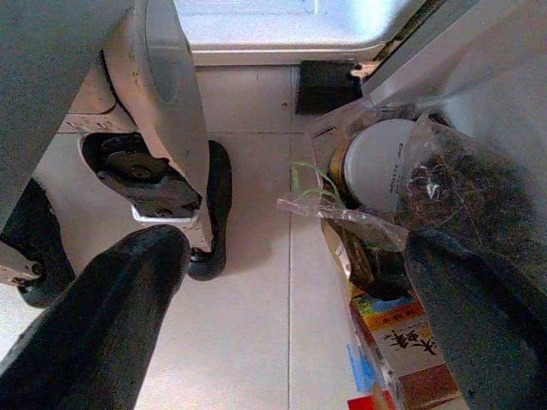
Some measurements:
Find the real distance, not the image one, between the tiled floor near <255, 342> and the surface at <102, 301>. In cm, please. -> Roughly 52.2 centimetres.
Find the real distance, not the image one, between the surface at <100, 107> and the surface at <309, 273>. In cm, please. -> Roughly 43.1 centimetres.
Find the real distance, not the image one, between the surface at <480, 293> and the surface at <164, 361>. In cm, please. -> Roughly 56.2 centimetres.
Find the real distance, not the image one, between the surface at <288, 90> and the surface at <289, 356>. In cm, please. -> Roughly 41.5 centimetres.
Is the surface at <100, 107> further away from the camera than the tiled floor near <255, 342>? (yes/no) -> No.
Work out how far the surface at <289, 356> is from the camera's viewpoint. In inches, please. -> Roughly 21.5 inches.
